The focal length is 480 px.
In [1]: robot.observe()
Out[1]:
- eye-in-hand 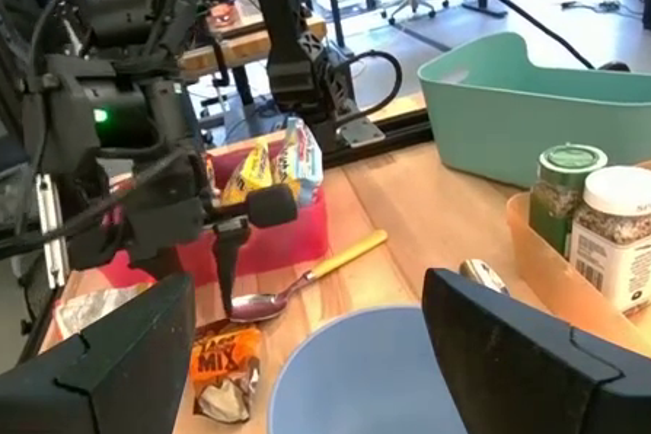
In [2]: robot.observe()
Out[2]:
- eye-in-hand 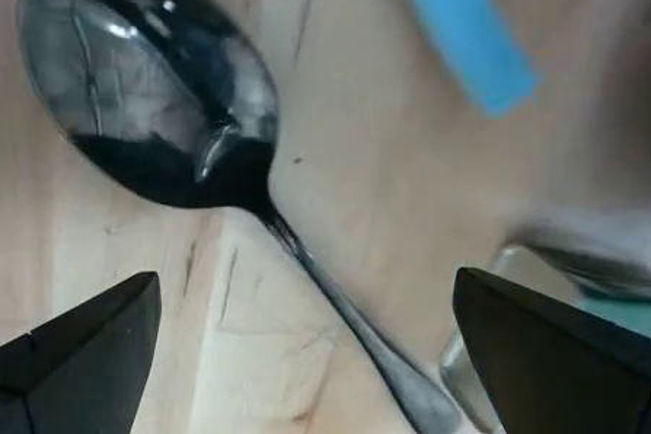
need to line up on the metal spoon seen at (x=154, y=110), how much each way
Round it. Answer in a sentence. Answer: For a straight-on approach to the metal spoon seen at (x=154, y=110), shift the end effector 4cm to the left and 4cm up.
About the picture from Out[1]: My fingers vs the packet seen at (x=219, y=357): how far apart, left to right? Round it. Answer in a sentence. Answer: To be in line with the packet seen at (x=219, y=357), the fingertips should slide 6cm to the left.
